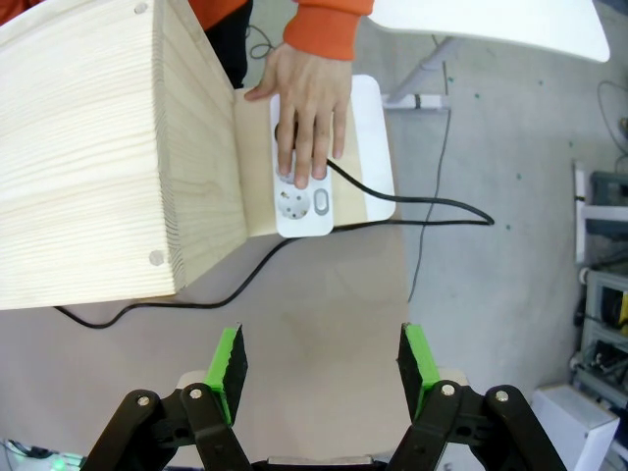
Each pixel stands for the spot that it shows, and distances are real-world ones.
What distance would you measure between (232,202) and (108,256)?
0.217 metres

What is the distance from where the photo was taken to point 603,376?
1.337m

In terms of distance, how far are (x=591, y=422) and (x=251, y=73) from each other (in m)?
2.147

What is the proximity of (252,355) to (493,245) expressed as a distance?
133.2 cm

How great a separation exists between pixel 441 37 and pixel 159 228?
1683 mm

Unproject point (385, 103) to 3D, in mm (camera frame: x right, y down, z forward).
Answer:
(293, -580, 1381)

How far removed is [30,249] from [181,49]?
0.160 meters

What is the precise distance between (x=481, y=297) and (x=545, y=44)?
121.8cm

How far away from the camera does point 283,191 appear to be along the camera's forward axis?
413 mm

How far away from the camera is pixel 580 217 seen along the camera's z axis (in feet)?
4.857

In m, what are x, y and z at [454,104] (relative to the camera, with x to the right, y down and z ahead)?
(0.626, -0.618, 1.418)

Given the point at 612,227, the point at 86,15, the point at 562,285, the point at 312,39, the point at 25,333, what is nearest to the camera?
the point at 86,15

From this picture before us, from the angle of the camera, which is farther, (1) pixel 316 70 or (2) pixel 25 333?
(2) pixel 25 333

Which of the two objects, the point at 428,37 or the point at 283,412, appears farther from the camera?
the point at 428,37

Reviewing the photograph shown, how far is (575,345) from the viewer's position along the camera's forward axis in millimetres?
1569

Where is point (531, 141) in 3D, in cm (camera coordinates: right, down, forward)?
(105.2, -49.1, 145.2)

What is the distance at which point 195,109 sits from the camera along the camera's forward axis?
0.240 metres

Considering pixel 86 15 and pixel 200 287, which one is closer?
pixel 86 15

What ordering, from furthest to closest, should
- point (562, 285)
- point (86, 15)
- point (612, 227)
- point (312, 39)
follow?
point (562, 285) > point (612, 227) > point (312, 39) > point (86, 15)

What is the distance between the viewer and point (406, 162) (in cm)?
143.5

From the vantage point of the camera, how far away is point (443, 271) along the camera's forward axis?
4.860 feet

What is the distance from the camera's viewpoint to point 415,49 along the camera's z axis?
1389 mm

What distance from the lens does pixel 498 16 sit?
1.659 ft
